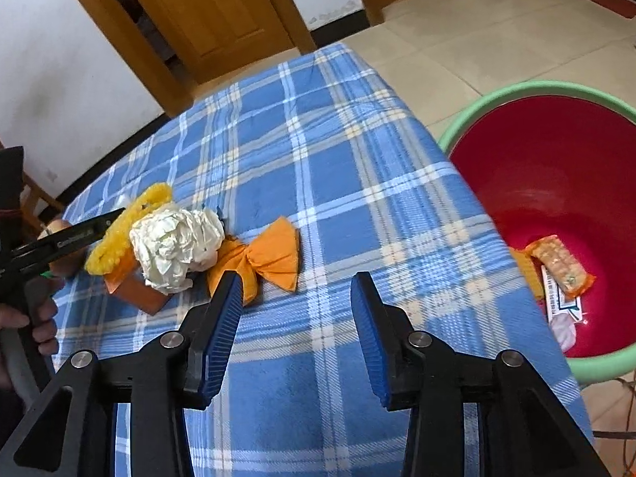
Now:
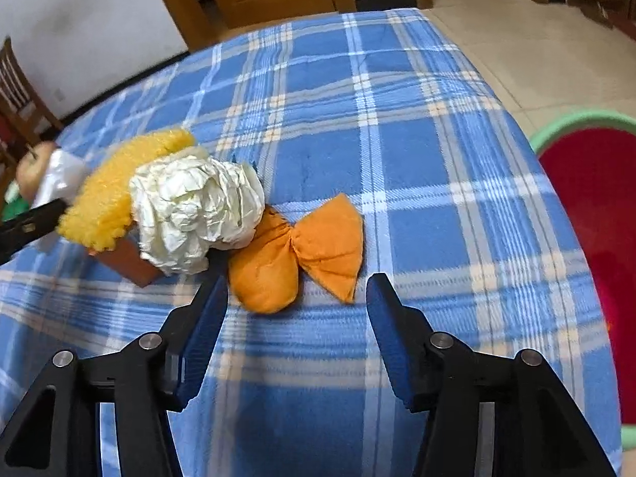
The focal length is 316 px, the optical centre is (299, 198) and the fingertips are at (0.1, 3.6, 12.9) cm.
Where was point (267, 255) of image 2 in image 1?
[229, 267]
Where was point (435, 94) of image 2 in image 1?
[350, 120]
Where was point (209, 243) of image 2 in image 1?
[187, 265]
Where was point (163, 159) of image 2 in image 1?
[149, 215]
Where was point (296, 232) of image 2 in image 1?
[249, 249]
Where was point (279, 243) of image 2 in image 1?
[237, 259]
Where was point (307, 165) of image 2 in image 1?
[257, 201]
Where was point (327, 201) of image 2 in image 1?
[271, 224]
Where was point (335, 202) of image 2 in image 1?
[277, 223]
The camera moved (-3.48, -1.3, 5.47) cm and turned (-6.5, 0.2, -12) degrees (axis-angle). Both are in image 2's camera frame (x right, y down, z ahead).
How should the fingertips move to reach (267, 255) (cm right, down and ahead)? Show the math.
Same point in image 1: (229, 267)
Lens distortion: small
With the camera's turn undone = (229, 267) rotated by (6.5, -0.2, 12) degrees = (220, 215)
Shift in x = 220 - 267 = -47 px
Pixels from centre = 220 - 299 = -79 px
Depth = (focal length × move right - pixels from centre × move ahead) / shift = (316 × (-3.48) - (-79) × 5.47) / (-47) = (-1099.68 - (-432.13)) / (-47) = -667.55 / (-47) = 14.2 cm
Right of the camera = (x - centre x) × depth / focal length = (267 - 299) × 14.2 / 316 = -1.4 cm
Down from the camera = (y - centre y) × depth / focal length = (255 - 198) × 14.2 / 316 = 2.6 cm
From the fingertips = (right, down, depth) - fingertips = (-1.4, 2.6, 14.2) - (0.1, 3.6, 12.9) = (-1.5, -1.0, 1.3) cm
Between the fingers? no
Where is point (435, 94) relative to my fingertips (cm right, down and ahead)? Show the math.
Same point in image 1: (350, 120)
Lens distortion: too large to triangulate
Depth ≈ 19.4 cm
Right of the camera ≈ 9.3 cm
Down from the camera ≈ -7.1 cm
From the fingertips = (right, down, depth) - fingertips = (9.3, -7.1, 19.4) - (0.1, 3.6, 12.9) = (9.2, -10.7, 6.5) cm
Between the fingers? no
